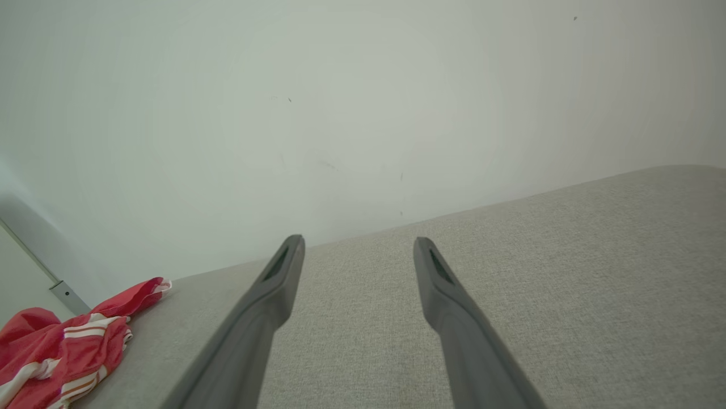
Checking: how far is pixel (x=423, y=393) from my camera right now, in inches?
7.7 inches
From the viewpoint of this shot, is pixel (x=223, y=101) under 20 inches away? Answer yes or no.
no
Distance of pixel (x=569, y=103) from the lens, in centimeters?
53.1 centimeters
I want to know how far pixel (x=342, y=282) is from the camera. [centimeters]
34.5 centimeters
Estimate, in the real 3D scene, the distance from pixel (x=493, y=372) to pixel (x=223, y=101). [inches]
29.8 inches
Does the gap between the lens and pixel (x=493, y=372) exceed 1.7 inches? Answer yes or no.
yes
